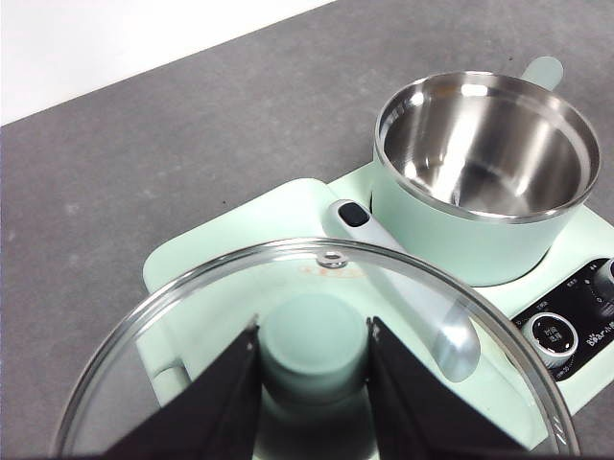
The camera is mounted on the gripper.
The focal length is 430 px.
Query: Which one is more in the foreground, the spot at pixel x=266, y=428 or the spot at pixel x=262, y=112?
Result: spot at pixel x=266, y=428
Query: Does the camera see the spot at pixel x=574, y=437 from a shorter distance than the spot at pixel x=438, y=116? Return a boolean.
Result: true
Query: Order the spot at pixel x=567, y=59 and the spot at pixel x=27, y=229 by distance to the camera: which is closest?
Result: spot at pixel x=27, y=229
Query: Along the viewing direction, how far away is the spot at pixel x=544, y=367? Use inches.
Result: 5.8
Query: Please determine how far apart the spot at pixel x=544, y=367 and the spot at pixel x=567, y=59 are. Use inches.
Result: 23.9
